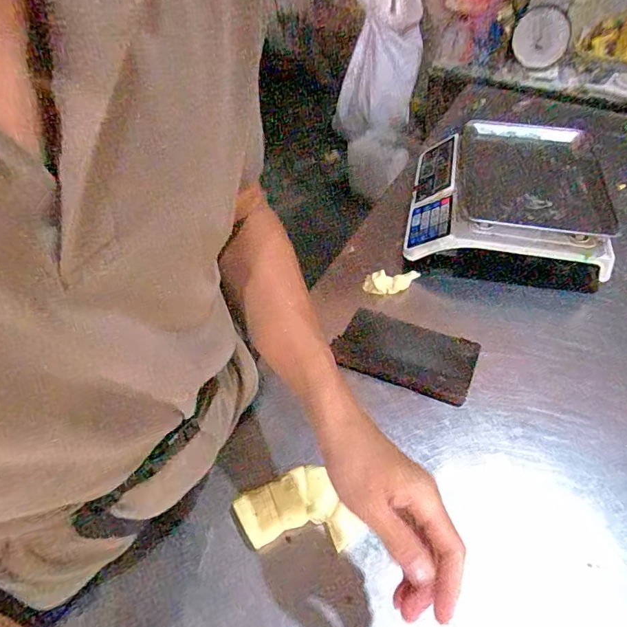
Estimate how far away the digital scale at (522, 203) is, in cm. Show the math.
Opposite edges: (406, 221), (617, 221)
Physical size ~ 39.4 cm
Size in pixels = 617 - 406 = 211 px
Focal length ~ 450 px
Distance from the camera = focal length * physical size / size in pixels = 450 * 39.4 / 211 = 84.0 cm
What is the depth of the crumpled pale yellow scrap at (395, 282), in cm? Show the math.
Opposite edges: (362, 289), (420, 275)
Physical size ~ 9.8 cm
Size in pixels = sqrt((420 - 362)**2 + (289 - 275)**2) = 60 px
Distance from the camera = focal length * physical size / size in pixels = 450 * 9.8 / 60 = 73.5 cm
